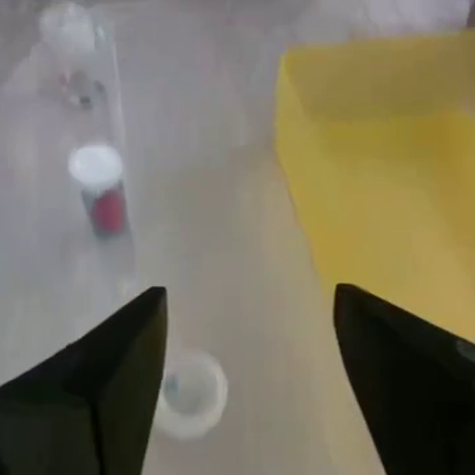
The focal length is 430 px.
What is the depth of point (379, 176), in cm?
29.8
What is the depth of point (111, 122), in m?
0.30
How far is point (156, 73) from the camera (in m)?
0.33
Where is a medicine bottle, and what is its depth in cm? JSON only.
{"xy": [193, 393], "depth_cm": 22.6}
